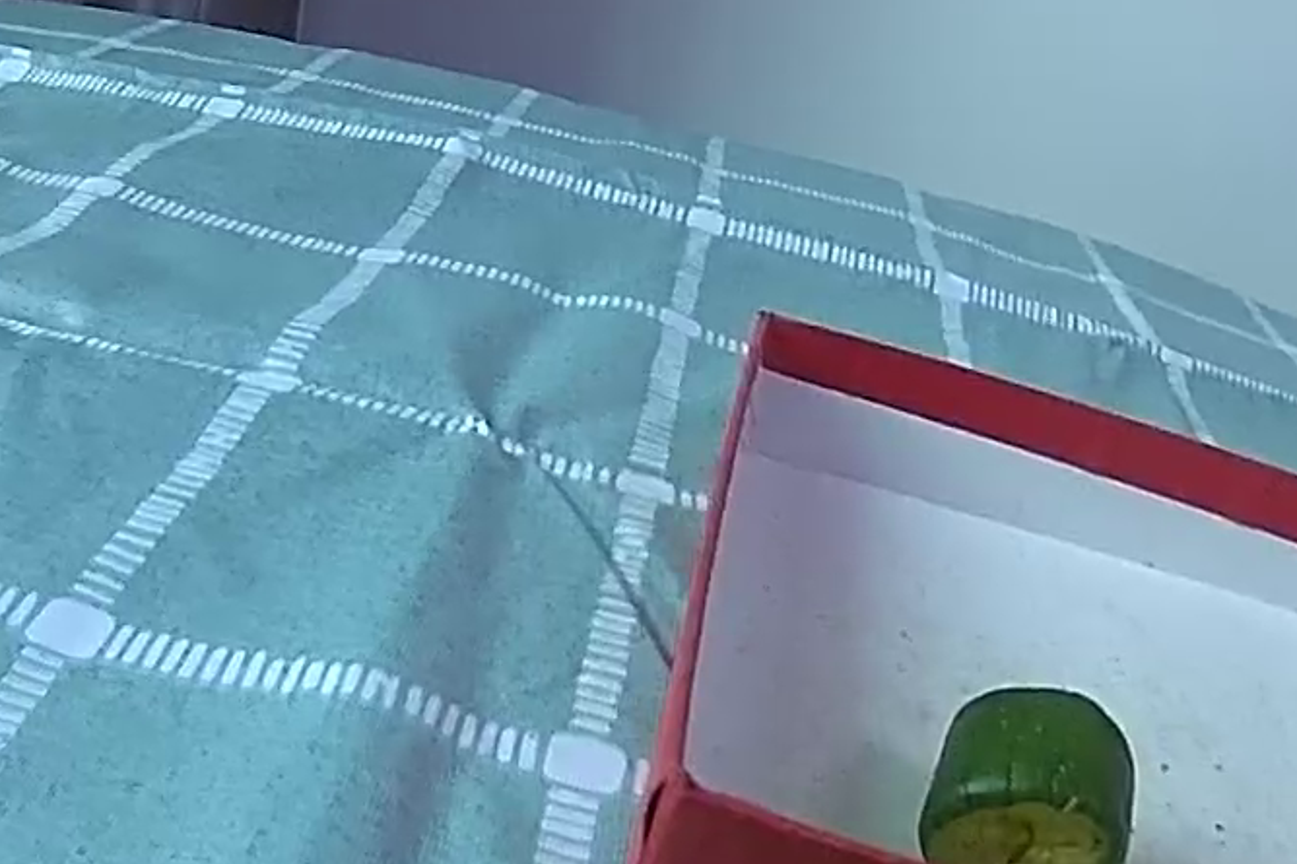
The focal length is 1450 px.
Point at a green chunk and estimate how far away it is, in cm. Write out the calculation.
Position in the image: (1035, 781)
Endpoints: (939, 761), (1130, 814)
Apparent size = sqrt((1130 - 939)^2 + (814 - 761)^2) = 198 px
Actual size: about 3.1 cm
Distance = focal length * actual size / apparent size = 1450 * 3.1 / 198 = 22.7 cm
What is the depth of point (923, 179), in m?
1.157
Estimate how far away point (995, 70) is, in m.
1.099
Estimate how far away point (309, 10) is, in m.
1.269
